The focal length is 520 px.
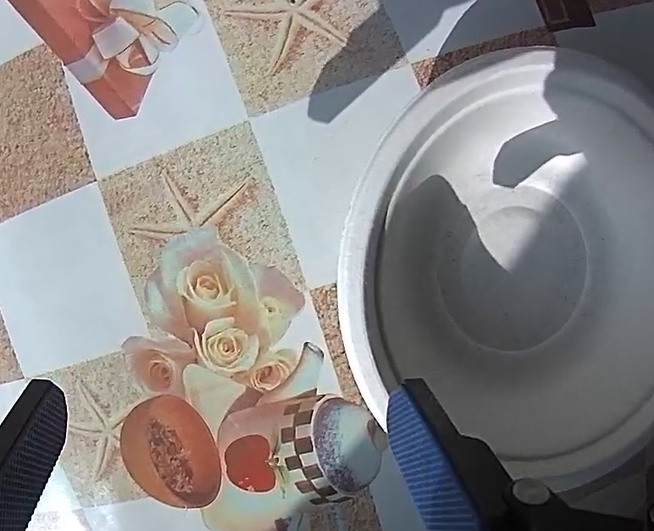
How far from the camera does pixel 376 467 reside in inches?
7.89

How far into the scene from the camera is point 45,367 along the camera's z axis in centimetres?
19.4

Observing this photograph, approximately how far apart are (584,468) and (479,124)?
0.116 metres

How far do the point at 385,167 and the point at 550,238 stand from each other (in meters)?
0.081

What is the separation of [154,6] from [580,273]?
19.3cm

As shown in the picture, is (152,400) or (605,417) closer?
(605,417)

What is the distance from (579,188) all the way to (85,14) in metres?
0.203

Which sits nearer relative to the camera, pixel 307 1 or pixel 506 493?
pixel 506 493

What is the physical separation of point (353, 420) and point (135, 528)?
111 millimetres

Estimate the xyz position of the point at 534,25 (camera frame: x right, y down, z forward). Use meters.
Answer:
(0.086, -0.092, 0.181)

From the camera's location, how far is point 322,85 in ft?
0.605

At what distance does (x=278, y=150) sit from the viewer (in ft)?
0.613

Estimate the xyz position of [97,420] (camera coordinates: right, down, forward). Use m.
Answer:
(-0.093, 0.066, 0.197)

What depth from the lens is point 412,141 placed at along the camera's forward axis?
0.139m

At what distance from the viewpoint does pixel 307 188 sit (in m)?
0.189

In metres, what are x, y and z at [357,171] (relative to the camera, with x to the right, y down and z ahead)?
(0.011, -0.034, 0.188)

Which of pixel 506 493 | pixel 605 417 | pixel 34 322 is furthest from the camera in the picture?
pixel 34 322

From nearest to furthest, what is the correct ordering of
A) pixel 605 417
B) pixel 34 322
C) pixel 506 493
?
pixel 506 493
pixel 605 417
pixel 34 322

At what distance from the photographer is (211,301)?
0.193m

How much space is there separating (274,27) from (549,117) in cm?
10.4

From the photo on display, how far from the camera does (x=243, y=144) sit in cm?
18.6

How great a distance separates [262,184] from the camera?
0.188 m

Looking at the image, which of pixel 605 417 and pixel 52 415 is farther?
pixel 605 417
